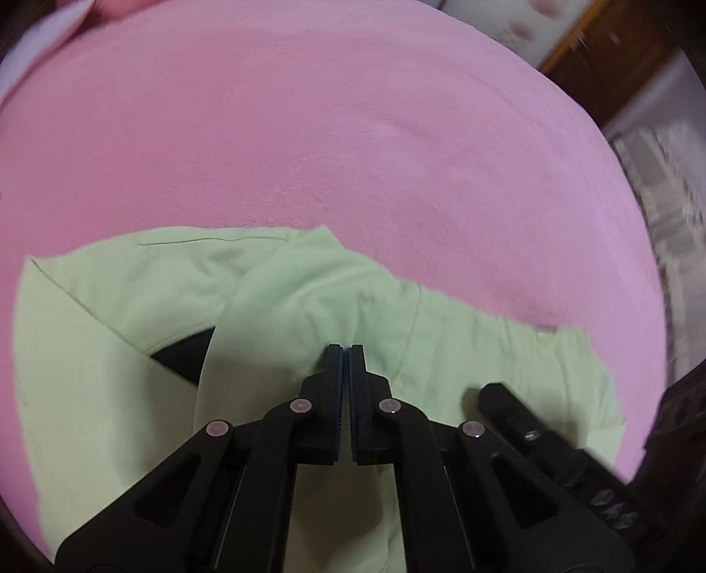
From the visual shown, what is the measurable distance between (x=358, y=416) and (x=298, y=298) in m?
0.07

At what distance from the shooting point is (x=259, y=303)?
0.13 metres

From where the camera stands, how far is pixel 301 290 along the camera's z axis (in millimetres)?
138

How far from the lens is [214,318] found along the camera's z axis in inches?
5.21

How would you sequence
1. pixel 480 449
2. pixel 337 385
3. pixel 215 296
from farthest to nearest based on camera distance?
pixel 215 296
pixel 337 385
pixel 480 449

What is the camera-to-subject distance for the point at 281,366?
12.4cm

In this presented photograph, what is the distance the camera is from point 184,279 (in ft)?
0.44

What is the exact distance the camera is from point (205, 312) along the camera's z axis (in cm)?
13.2

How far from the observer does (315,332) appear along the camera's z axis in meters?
0.13

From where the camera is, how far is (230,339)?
0.403 feet

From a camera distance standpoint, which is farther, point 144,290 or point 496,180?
point 496,180

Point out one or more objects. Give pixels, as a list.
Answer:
- light-green garment (110, 353)

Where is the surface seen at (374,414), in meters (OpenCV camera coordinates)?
(0.008, 0.040, 0.081)

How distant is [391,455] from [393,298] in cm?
9.5

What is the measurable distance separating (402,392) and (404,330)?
0.03 metres

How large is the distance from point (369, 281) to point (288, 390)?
7.1cm

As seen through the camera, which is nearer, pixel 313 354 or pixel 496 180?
pixel 313 354

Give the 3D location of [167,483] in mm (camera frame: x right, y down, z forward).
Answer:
(-48, 51, 46)
